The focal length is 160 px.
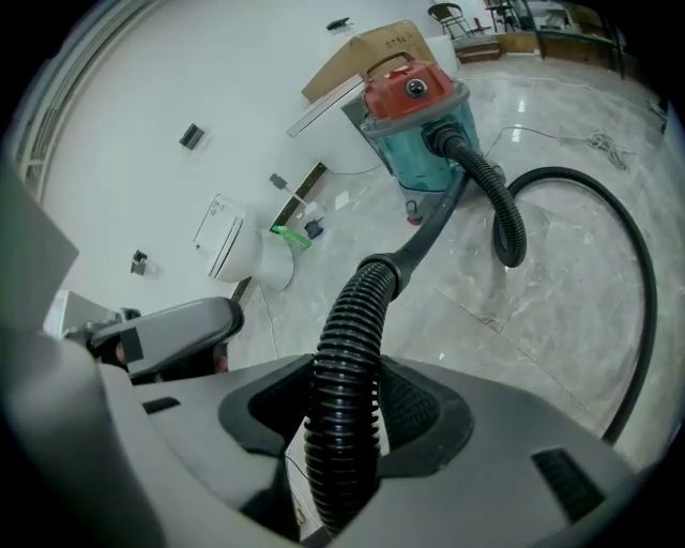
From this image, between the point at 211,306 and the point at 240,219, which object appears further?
the point at 240,219

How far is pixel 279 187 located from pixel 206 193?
2.473ft

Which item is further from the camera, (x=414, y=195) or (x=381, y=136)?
(x=414, y=195)

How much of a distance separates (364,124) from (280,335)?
97.2 centimetres

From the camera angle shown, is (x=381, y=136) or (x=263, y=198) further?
(x=263, y=198)

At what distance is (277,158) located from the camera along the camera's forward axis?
1.130m

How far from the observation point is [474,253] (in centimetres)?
38.3

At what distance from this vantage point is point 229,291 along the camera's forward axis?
1444mm

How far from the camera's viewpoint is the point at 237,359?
1092 mm

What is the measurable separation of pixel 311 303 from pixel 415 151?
0.699m

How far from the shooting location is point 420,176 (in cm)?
40.8

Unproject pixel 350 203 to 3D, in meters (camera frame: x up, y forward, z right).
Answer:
(0.399, 0.866, 0.033)

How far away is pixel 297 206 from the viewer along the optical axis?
4.669 ft

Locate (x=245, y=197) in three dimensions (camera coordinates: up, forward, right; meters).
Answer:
(0.651, 1.161, -0.832)

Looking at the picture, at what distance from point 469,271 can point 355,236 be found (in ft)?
1.597

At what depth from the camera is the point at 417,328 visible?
419 mm

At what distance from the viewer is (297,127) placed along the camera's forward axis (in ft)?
2.478
